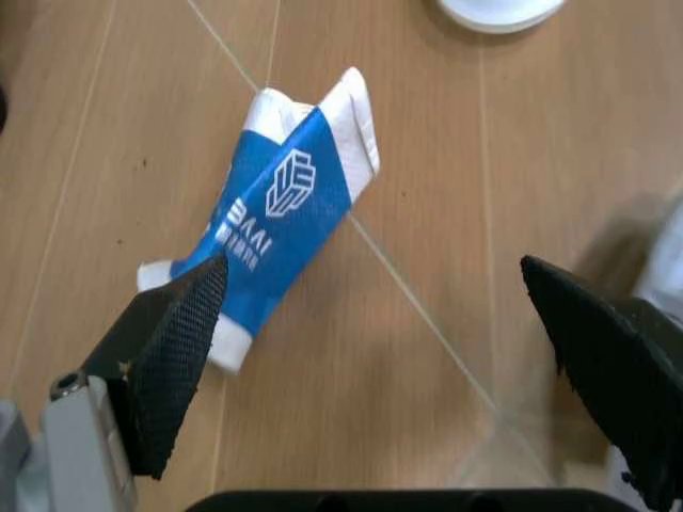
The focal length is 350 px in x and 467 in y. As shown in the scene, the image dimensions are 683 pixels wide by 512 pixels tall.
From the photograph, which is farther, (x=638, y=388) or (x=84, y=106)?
(x=84, y=106)

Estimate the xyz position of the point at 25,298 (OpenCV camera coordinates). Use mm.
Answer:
(-222, 21, 242)

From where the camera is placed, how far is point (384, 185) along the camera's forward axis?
0.23 m

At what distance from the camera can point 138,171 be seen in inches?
10.06

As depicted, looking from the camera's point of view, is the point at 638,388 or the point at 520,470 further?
the point at 520,470

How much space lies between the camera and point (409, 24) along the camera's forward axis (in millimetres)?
256

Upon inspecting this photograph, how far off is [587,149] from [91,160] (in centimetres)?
35.1

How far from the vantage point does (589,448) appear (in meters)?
0.18

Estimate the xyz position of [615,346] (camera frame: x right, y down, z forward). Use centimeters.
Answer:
(6.6, 1.6, 8.0)

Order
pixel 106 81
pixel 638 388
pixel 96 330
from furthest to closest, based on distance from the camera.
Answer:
pixel 106 81
pixel 96 330
pixel 638 388

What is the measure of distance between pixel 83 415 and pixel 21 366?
0.24 meters

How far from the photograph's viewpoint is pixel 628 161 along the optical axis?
8.27 inches

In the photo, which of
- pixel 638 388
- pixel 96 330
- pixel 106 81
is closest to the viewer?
pixel 638 388

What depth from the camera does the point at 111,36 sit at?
29.2 centimetres

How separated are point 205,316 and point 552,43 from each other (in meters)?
0.26

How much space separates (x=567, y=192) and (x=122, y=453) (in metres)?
0.24

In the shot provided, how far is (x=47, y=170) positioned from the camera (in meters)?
0.27

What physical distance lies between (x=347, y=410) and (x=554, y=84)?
0.21 m

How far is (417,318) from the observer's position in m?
0.20

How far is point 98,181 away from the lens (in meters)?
0.26

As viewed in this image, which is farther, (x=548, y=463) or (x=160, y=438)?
(x=548, y=463)

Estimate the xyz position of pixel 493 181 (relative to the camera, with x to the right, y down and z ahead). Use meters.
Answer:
(0.099, -0.036, 0.218)

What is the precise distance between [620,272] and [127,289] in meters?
0.31
